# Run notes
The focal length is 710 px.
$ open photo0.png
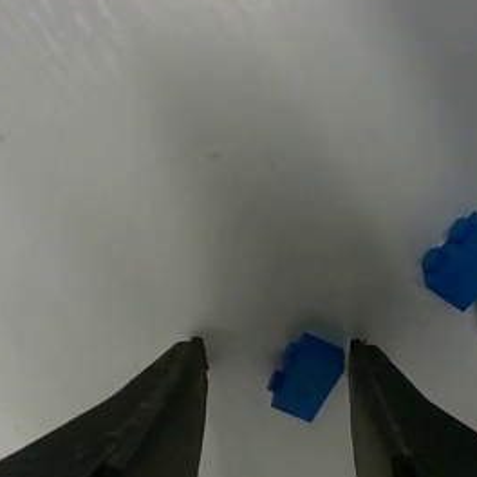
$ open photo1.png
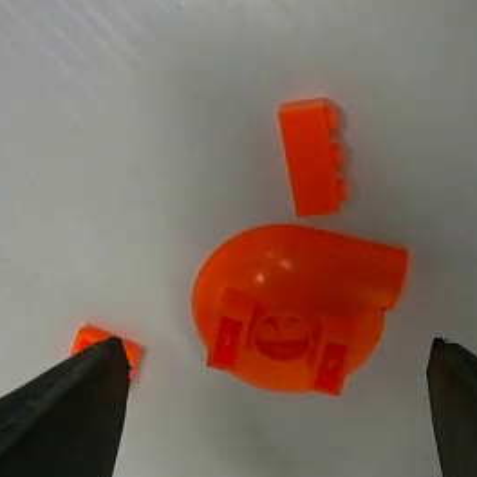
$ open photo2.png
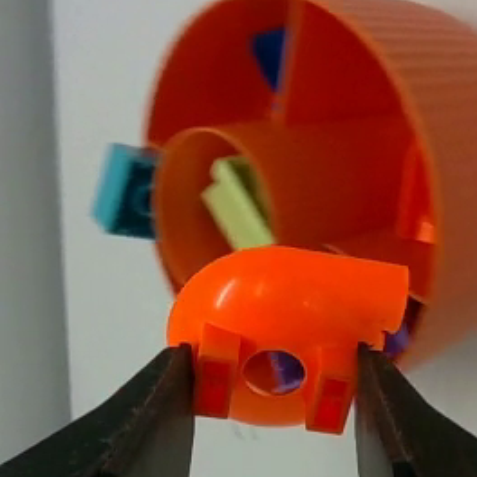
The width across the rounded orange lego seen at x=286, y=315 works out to 4.0 cm.
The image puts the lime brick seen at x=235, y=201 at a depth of 23.4 cm.
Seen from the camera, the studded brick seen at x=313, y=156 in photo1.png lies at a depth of 15.0 cm.
